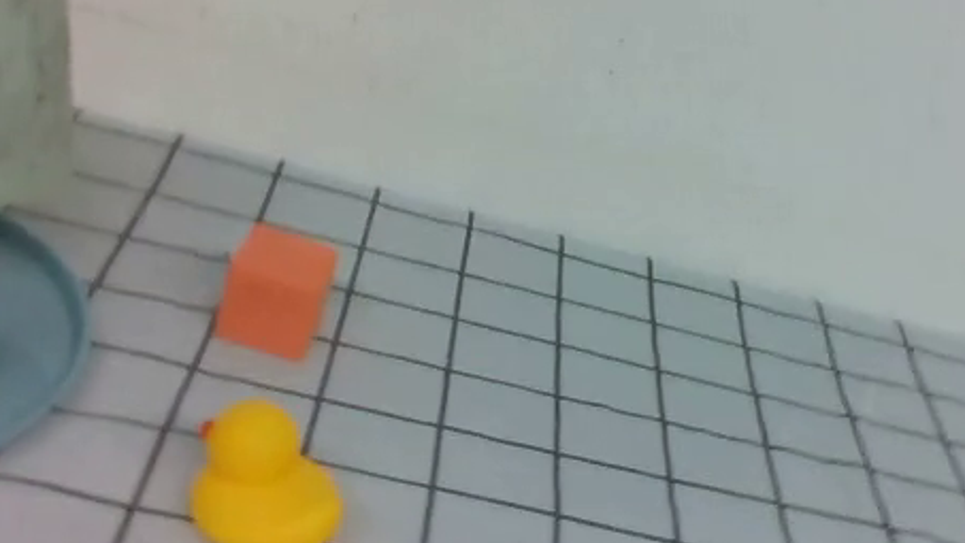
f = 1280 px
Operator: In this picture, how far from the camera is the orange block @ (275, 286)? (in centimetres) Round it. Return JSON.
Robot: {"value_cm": 52}
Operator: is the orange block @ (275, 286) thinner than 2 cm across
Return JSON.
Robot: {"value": false}
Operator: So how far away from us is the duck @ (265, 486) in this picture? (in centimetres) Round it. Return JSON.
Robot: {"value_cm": 44}
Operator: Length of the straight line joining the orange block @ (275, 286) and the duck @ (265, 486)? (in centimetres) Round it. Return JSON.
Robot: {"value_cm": 11}
